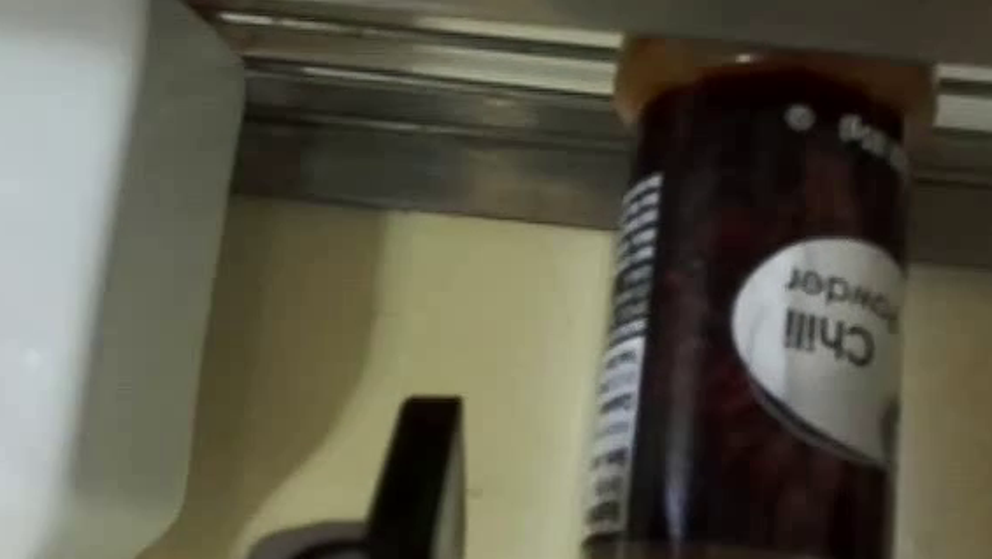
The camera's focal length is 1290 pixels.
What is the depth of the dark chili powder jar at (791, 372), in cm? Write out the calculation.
Real size: about 3.9 cm
Edge pixels: (606, 350), (897, 385)
Apparent size = sqrt((897 - 606)^2 + (385 - 350)^2) = 293 px
Depth = focal length * real size / apparent size = 1290 * 3.9 / 293 = 17.2 cm
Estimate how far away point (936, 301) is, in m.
0.248
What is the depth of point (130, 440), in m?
0.199
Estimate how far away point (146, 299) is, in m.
0.203
